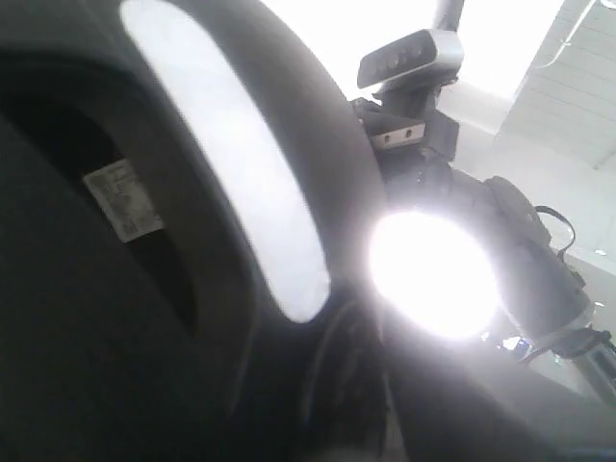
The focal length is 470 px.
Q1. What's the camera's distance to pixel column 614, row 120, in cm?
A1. approximately 489.1 cm

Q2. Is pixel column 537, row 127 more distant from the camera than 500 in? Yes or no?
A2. no

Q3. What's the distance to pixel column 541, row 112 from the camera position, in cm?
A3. approximately 515.7 cm

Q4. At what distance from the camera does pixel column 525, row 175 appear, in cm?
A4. approximately 559.3 cm

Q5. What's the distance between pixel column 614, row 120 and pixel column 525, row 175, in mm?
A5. approximately 1047 mm

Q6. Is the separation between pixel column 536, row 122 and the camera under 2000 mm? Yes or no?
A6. no

